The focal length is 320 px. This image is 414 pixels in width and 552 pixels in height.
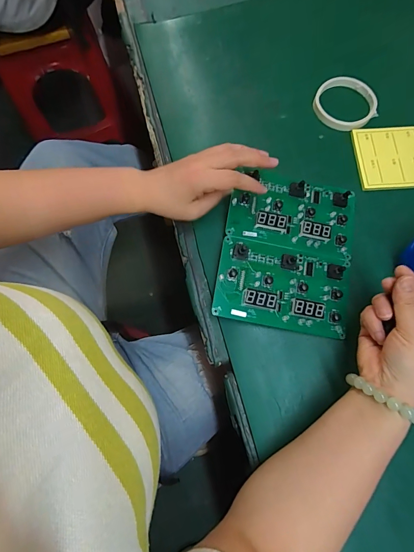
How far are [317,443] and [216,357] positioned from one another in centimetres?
14.2

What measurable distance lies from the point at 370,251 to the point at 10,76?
3.404 ft

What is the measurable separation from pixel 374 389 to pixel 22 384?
0.970 ft

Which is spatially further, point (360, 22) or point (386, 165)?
point (360, 22)

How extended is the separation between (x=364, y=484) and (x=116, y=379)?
0.243 metres

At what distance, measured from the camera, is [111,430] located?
0.796 ft

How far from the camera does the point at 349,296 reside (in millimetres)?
408

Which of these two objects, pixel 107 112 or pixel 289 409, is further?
pixel 107 112

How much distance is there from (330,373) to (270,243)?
0.572 ft

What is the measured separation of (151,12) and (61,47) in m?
0.490

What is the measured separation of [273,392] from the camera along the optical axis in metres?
0.389

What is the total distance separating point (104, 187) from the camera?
35.7 cm

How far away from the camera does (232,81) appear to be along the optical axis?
19.45 inches

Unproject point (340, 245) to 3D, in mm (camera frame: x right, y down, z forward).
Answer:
(173, -40, 418)

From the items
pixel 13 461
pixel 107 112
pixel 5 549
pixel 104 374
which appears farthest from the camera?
pixel 107 112

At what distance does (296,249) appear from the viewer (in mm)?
412

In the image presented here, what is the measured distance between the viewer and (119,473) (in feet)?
0.747

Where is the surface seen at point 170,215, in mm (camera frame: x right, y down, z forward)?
(-43, -72, 383)

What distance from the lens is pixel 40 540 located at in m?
0.171

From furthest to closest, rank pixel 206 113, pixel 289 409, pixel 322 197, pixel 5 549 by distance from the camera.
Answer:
1. pixel 206 113
2. pixel 322 197
3. pixel 289 409
4. pixel 5 549

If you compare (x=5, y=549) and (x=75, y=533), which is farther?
(x=75, y=533)

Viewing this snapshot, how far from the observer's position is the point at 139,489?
238 mm

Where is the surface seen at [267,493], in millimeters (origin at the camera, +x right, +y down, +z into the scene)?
(58, 207, 313)
